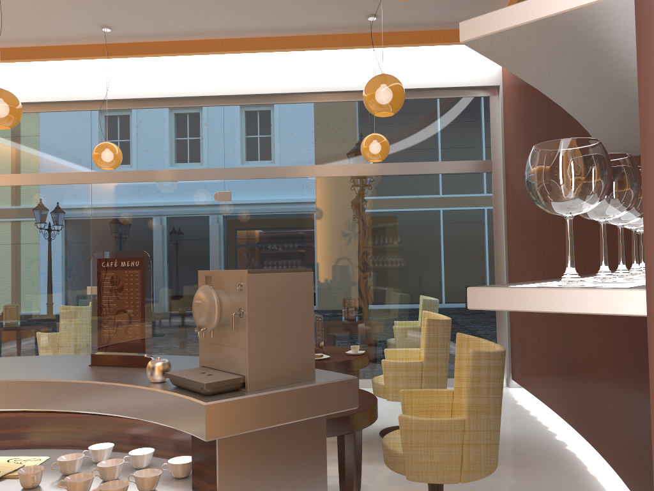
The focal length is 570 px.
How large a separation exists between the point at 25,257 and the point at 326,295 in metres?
3.70

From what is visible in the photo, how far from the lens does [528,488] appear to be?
362cm

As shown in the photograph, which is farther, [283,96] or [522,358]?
[283,96]

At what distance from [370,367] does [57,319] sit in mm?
3820

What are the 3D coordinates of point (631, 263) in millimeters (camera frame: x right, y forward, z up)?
(1685, 3137, -97)

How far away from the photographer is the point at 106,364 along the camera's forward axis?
2.06 meters

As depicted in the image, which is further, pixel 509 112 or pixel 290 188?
pixel 290 188

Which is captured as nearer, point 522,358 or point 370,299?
point 522,358

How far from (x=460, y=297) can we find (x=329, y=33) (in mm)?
3344

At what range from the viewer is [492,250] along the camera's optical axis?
21.8 feet

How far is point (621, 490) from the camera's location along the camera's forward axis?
3549 millimetres

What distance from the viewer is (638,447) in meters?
3.09

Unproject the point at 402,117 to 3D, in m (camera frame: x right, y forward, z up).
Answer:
(0.89, 6.74, 1.52)

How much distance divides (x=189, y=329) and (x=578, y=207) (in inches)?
250

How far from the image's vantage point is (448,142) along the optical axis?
670 centimetres

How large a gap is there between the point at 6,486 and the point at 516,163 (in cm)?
558

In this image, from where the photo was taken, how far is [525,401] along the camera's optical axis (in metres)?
5.87

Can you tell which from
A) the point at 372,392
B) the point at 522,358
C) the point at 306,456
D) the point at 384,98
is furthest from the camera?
the point at 372,392

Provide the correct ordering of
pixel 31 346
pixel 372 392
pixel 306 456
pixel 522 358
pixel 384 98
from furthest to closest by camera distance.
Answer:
pixel 31 346, pixel 372 392, pixel 522 358, pixel 384 98, pixel 306 456

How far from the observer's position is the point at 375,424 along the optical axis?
202 inches

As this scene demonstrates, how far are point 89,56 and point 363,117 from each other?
10.5 ft

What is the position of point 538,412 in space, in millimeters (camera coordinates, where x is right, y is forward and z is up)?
(2026, 5435, -1597)

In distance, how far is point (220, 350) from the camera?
66.2 inches
